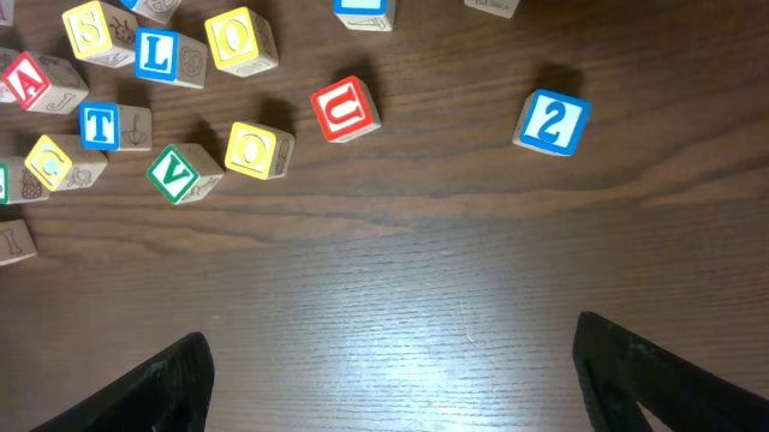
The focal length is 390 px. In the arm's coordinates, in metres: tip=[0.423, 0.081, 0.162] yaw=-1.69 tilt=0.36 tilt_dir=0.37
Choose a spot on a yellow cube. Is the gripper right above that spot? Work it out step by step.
Yellow cube: at (242, 41)
Going straight down, the gripper lands at: (426, 239)
Gap right in the image ≈ -0.109 m
Gap up in the image ≈ 0.121 m
Image right, in the arm's axes = (cos(yaw), sin(yaw)) = (cos(-1.69), sin(-1.69)) = (-0.119, -0.993)
Image up, in the arm's axes = (-sin(yaw), cos(yaw)) = (0.993, -0.119)
Move = gap right · image right + gap up · image up = -0.109 · (-0.119, -0.993) + 0.121 · (0.993, -0.119) = (0.133, 0.094) m
New position = tip + move = (0.423, 0.081) + (0.133, 0.094) = (0.556, 0.175) m
Distance to move = √(0.133² + 0.094²) = 0.163 m
Lined up (within 0.02 m)? 0.163 ≥ 0.02, so no
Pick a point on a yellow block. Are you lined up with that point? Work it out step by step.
Yellow block: at (49, 163)
Going straight down, the gripper lands at: (426, 239)
Gap right in the image ≈ -0.260 m
Gap up in the image ≈ 0.048 m
Image right, in the arm's axes = (cos(yaw), sin(yaw)) = (cos(-1.69), sin(-1.69)) = (-0.119, -0.993)
Image up, in the arm's axes = (-sin(yaw), cos(yaw)) = (0.993, -0.119)
Move = gap right · image right + gap up · image up = -0.260 · (-0.119, -0.993) + 0.048 · (0.993, -0.119) = (0.079, 0.252) m
New position = tip + move = (0.423, 0.081) + (0.079, 0.252) = (0.502, 0.333) m
Distance to move = √(0.079² + 0.252²) = 0.264 m
Lined up (within 0.02 m)? 0.264 ≥ 0.02, so no
